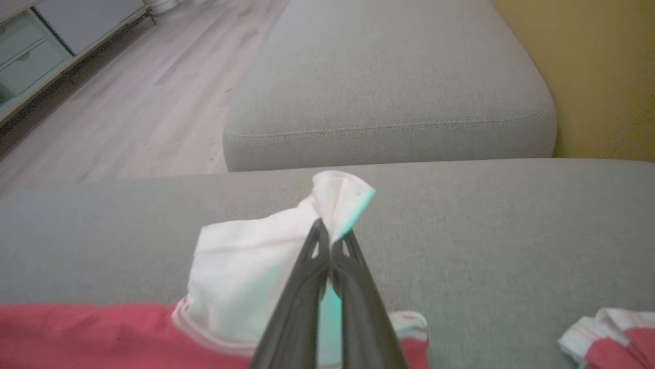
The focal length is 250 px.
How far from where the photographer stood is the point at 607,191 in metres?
0.22

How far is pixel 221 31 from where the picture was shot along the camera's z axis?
1.75 metres

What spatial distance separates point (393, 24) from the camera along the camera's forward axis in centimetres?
47.6

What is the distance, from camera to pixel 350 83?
402mm

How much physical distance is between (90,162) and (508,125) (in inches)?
59.98

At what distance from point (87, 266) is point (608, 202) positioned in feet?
1.64

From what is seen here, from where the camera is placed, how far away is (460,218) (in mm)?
215

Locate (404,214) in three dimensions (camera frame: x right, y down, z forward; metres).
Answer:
(0.068, 0.008, 0.227)

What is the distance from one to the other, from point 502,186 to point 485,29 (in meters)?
0.38

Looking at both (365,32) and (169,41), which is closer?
(365,32)

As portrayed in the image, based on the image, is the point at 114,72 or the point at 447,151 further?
the point at 114,72

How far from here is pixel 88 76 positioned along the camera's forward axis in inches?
70.68

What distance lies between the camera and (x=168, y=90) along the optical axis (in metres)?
1.35

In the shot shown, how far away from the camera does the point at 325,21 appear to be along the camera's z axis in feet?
1.79

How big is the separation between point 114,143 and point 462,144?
4.738 ft

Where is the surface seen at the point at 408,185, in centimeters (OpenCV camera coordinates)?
(8.0, -2.0, 25.1)

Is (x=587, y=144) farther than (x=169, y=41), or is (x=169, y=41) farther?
(x=169, y=41)
